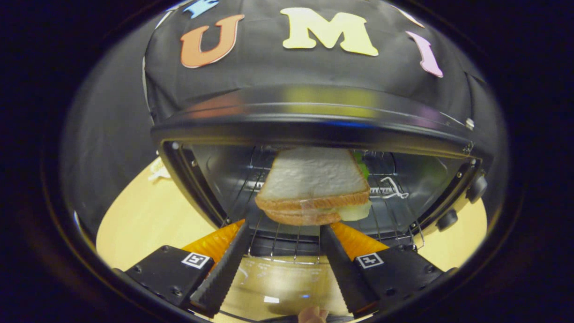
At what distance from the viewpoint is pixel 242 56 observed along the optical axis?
38.7cm

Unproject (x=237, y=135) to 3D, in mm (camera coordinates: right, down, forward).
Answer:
(-23, -14, 67)

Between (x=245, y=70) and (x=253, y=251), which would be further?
(x=245, y=70)

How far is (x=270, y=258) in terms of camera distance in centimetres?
15.6

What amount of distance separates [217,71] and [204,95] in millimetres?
124

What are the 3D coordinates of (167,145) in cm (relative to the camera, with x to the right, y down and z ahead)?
(-8.5, -1.4, 8.1)

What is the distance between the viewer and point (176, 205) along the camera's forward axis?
236 millimetres

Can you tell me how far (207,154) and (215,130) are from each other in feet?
0.207

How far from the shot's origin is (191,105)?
1.616 feet

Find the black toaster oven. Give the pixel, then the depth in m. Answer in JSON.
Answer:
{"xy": [310, 125], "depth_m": 0.059}

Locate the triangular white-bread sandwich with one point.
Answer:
[313, 186]

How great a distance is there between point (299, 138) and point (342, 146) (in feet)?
0.063

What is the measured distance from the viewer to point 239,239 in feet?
0.345

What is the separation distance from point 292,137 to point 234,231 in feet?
0.368

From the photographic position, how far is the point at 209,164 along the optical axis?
0.123m

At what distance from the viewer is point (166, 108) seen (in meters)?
0.500

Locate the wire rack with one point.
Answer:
(282, 238)

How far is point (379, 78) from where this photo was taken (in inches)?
14.86

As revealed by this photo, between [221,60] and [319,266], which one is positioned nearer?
[319,266]

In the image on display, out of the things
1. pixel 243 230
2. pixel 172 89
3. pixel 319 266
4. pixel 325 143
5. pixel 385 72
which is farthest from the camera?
pixel 172 89
